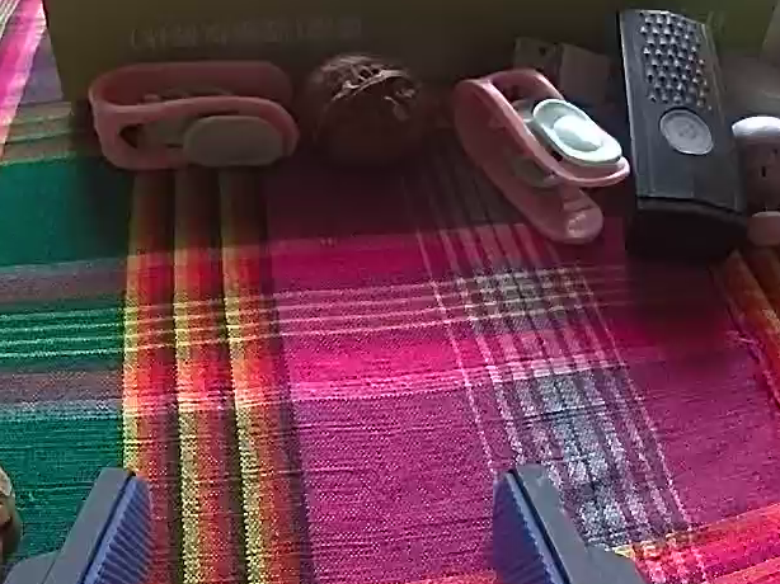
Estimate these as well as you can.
In camera coordinates, the walnut has a depth of 16.7 centimetres.
The walnut is roughly 2.9 centimetres across.
Measured from the camera, the pink clip is 17.4 centimetres away.
